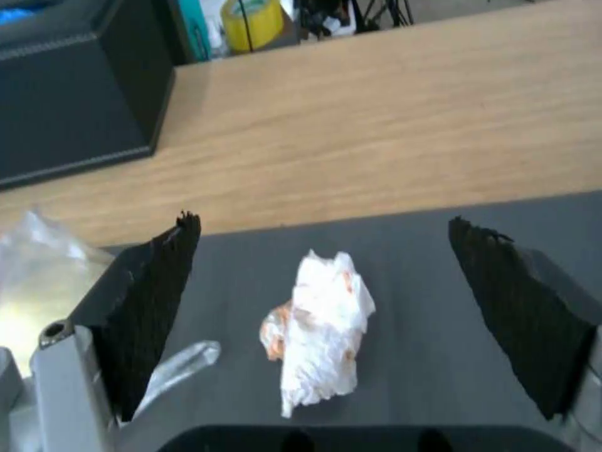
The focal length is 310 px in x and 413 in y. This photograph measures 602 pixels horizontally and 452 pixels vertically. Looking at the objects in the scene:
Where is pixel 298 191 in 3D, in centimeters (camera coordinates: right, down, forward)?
(-0.3, -2.0, 23.8)

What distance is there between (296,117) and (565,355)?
9.78 inches

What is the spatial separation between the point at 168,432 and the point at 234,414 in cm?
3.5

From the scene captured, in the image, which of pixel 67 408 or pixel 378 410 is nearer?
pixel 67 408

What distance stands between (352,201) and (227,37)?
49.1cm

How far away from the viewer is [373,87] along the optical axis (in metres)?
0.300

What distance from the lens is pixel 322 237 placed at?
0.211m

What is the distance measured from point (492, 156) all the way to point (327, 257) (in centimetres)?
14.5

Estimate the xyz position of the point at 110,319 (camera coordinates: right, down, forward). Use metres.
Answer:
(-0.045, 0.017, 0.072)

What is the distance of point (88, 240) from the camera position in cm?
24.0

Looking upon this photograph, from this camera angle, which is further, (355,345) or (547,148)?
(547,148)

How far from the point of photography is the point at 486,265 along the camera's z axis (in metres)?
0.101

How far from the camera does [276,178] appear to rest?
9.80 inches

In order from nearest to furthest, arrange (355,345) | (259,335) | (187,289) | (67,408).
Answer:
(67,408) → (355,345) → (259,335) → (187,289)

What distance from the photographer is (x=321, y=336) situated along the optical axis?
14.6 cm

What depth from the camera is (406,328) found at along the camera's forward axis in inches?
6.77

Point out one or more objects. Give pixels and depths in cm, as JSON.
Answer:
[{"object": "crumpled white tissue", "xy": [320, 332], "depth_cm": 14.7}, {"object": "grey mat", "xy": [413, 264], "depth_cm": 19.2}]

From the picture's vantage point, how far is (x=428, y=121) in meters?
0.264
